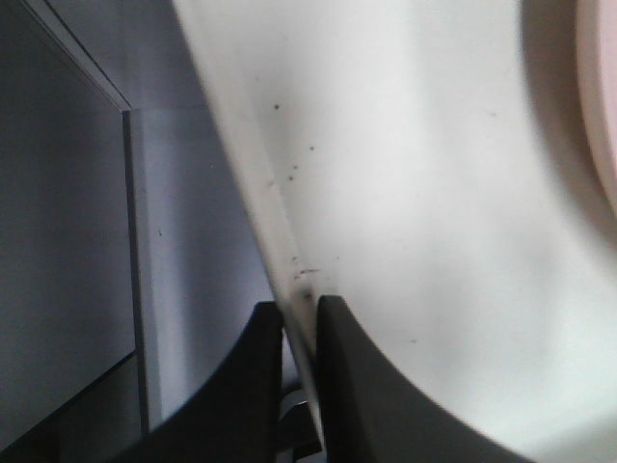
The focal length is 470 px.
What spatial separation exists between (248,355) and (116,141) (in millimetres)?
922

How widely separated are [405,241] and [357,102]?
0.136 ft

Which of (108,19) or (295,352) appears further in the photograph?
(108,19)

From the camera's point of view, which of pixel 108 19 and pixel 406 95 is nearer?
pixel 406 95

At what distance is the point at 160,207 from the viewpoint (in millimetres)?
1115

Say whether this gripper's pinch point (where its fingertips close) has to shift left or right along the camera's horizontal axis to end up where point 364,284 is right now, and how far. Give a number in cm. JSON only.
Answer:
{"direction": "right", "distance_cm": 1.9}

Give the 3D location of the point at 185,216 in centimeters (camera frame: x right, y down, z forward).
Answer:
(-27.0, 1.7, 113.2)

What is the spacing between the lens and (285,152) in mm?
132

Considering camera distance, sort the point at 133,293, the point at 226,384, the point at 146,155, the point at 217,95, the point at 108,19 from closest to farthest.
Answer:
the point at 226,384
the point at 217,95
the point at 108,19
the point at 133,293
the point at 146,155

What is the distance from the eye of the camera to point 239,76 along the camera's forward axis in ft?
0.421

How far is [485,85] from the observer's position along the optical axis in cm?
13.8

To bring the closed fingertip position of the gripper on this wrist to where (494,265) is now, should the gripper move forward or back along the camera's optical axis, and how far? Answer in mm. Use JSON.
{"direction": "forward", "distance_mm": 19}

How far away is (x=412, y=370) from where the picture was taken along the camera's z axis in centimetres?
14.1

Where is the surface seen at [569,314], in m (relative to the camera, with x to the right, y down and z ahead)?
(0.081, 0.032, 0.145)

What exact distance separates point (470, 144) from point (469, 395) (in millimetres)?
75

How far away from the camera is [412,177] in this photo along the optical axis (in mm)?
135

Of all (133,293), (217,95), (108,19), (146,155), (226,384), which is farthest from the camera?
(146,155)

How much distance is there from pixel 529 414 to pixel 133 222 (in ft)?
3.154

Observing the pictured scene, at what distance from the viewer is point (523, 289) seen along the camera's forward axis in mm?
142

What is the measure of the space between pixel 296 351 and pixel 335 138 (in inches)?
2.52

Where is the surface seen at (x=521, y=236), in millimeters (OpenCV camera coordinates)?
(65, 8, 140)

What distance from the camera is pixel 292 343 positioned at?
14.2 centimetres

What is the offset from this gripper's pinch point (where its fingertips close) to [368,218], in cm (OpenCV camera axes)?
(1.9, -2.7, 1.4)

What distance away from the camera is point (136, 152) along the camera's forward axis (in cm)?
111.5

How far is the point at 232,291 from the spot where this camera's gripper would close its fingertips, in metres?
0.832

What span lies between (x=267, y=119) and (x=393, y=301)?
6.3 centimetres
